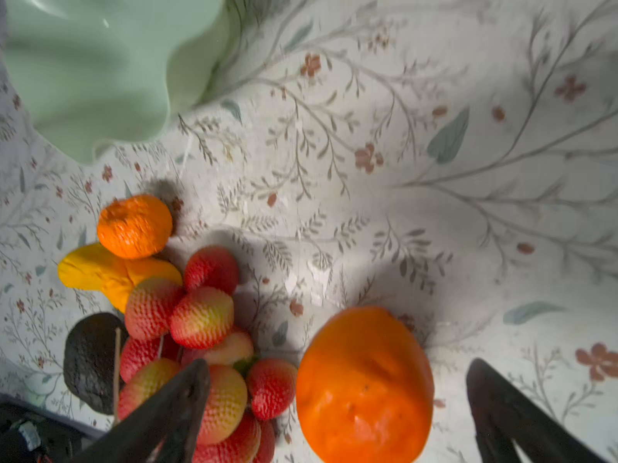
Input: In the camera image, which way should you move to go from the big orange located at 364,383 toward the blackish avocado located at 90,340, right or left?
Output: Left
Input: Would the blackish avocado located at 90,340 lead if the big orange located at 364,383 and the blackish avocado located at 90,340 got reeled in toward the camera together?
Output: No
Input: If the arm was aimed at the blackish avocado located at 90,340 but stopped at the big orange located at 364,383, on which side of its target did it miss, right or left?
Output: Right
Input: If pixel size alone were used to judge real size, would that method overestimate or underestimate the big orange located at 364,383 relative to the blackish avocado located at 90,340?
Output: Overestimate
